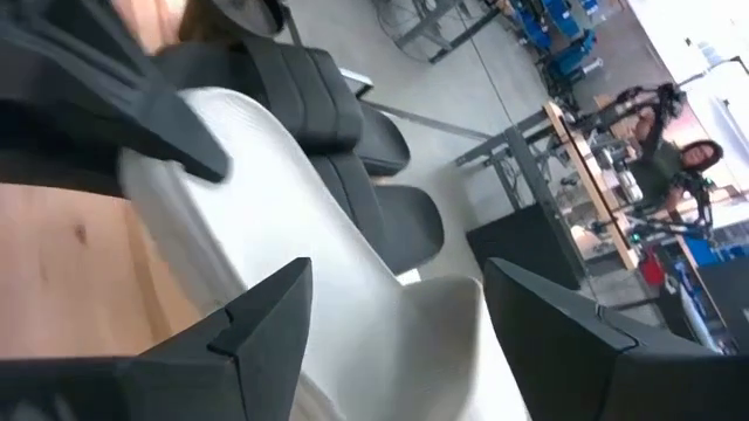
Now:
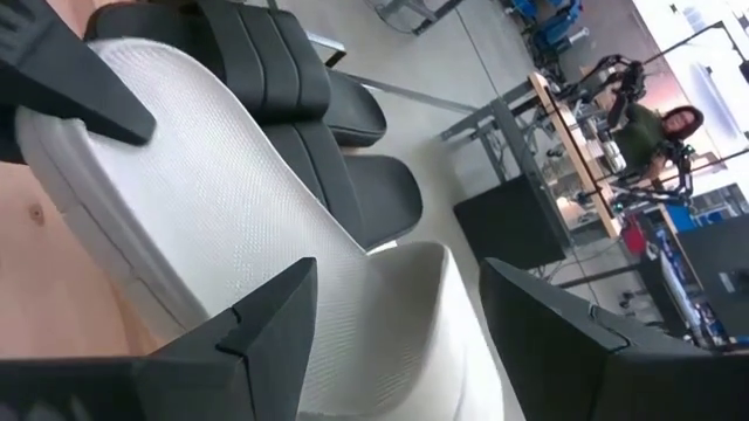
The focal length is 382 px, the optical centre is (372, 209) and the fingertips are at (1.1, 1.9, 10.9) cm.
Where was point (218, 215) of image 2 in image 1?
[277, 241]
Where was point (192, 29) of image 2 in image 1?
[236, 64]
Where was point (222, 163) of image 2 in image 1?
[281, 195]
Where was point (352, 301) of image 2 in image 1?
[389, 332]
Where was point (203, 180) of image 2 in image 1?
[267, 211]
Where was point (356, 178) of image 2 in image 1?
[384, 207]
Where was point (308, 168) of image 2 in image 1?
[342, 198]
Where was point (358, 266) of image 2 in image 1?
[394, 296]
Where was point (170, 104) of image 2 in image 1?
[241, 146]
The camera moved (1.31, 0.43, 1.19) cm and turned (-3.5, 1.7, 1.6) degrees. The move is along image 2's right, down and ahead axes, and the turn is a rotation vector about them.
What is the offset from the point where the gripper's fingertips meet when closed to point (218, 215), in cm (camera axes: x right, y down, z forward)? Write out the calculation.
Same point in image 1: (277, 241)
Lens distortion: small
Without the rotation = (277, 241) rotated by (3.5, -1.7, -1.6) degrees = (266, 221)
Shift in x = 266 − 218 = 48 px
Pixels from centre = 266 − 372 = -106 px
Depth = (focal length × move right − pixels from centre × move ahead) ÷ shift = (382 × 1.31 − (-106) × 1.19) ÷ 48 = (500.42 − (-126.14)) ÷ 48 = 626.56 ÷ 48 = 13.1 cm
Right of the camera = (x − centre x) × depth ÷ focal length = (218 − 372) × 13.1 ÷ 382 = -5.3 cm
Down from the camera = (y − centre y) × depth ÷ focal length = (215 − 209) × 13.1 ÷ 382 = 0.2 cm
Offset = (right, down, depth) − fingertips = (-5.3, 0.2, 13.1) − (1.1, 1.9, 10.9) = (-6.4, -1.7, 2.2) cm
Between the fingers? no
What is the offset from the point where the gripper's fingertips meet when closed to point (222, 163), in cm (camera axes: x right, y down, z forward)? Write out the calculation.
Same point in image 1: (281, 195)
Lens distortion: small
Without the rotation = (281, 195) rotated by (3.5, -1.7, -1.6) degrees = (268, 174)
Shift in x = 268 − 222 = 46 px
Pixels from centre = 268 − 372 = -104 px
Depth = (focal length × move right − pixels from centre × move ahead) ÷ shift = (382 × 1.31 − (-104) × 1.19) ÷ 46 = (500.42 − (-123.76)) ÷ 46 = 624.18 ÷ 46 = 13.6 cm
Right of the camera = (x − centre x) × depth ÷ focal length = (222 − 372) × 13.6 ÷ 382 = -5.3 cm
Down from the camera = (y − centre y) × depth ÷ focal length = (163 − 209) × 13.6 ÷ 382 = -1.6 cm
Offset = (right, down, depth) − fingertips = (-5.3, -1.6, 13.6) − (1.1, 1.9, 10.9) = (-6.4, -3.5, 2.7) cm
Between the fingers? no
